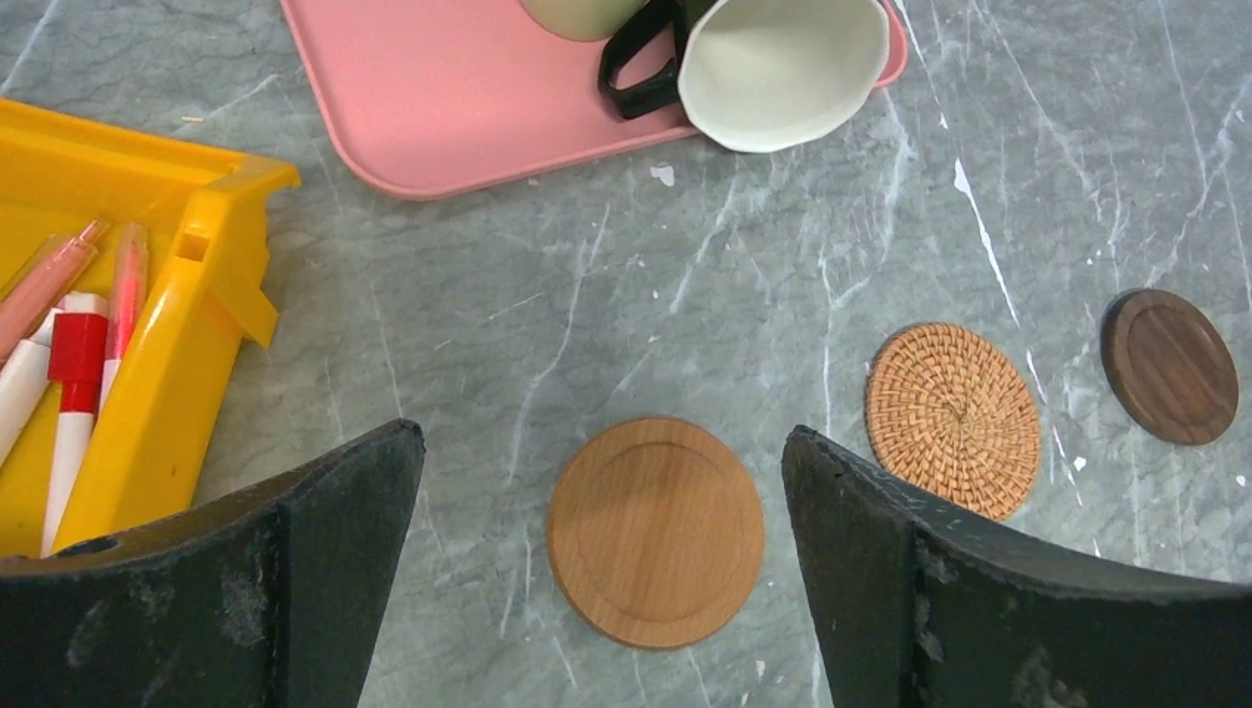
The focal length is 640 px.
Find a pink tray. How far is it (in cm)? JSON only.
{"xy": [458, 96], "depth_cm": 28.5}
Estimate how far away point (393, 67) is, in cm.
28.0
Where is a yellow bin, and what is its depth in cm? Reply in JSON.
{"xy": [84, 170], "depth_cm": 20.6}
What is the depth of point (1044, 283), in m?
0.35
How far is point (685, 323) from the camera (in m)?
0.29
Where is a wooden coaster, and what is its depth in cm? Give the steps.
Pixel: (654, 516)
Opposite edges: (655, 418), (655, 648)
Span in the image = 648 - 418 = 230 px
Real span ≈ 8.9 cm
Depth = focal length * real span / span in the image = 640 * 8.9 / 230 = 24.8 cm
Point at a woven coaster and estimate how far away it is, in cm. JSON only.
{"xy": [950, 404], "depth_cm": 30.8}
